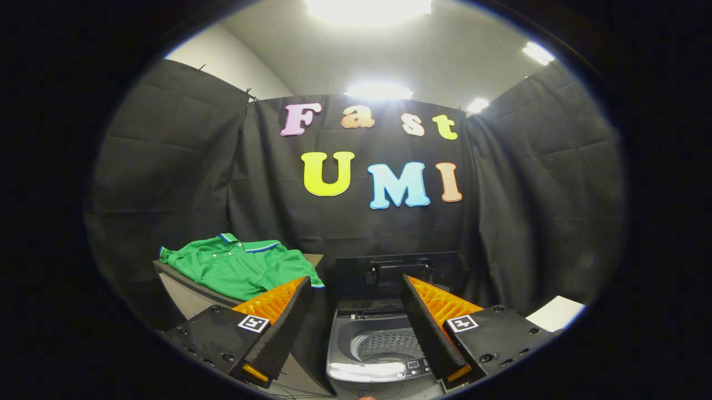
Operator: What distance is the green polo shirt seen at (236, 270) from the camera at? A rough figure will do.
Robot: 11 inches
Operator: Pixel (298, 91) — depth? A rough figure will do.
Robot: 88 inches
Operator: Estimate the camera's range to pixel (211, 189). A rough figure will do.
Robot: 30 inches
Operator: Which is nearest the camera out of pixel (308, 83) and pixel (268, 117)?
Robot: Pixel (268, 117)
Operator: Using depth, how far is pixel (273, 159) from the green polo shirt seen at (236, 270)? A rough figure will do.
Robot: 37 inches
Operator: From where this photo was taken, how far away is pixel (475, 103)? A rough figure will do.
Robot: 85 inches
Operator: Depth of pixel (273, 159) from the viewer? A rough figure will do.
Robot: 40 inches
